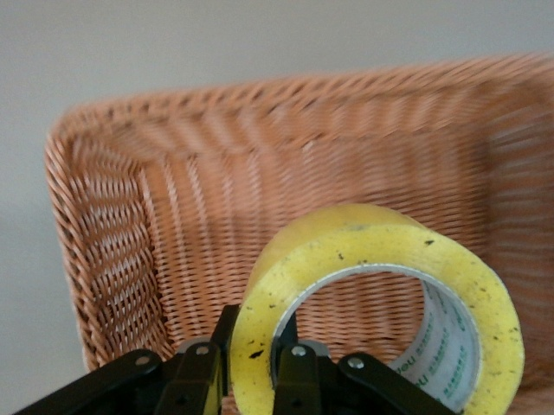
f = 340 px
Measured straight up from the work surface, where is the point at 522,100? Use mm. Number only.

46

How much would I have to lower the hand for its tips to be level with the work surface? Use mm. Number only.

125

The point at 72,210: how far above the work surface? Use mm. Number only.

62

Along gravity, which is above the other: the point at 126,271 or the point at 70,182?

point at 70,182

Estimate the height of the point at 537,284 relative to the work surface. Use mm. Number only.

42

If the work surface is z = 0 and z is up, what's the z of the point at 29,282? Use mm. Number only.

0

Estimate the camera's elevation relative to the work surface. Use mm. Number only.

278

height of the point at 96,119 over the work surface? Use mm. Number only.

61

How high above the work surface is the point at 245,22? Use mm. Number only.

0

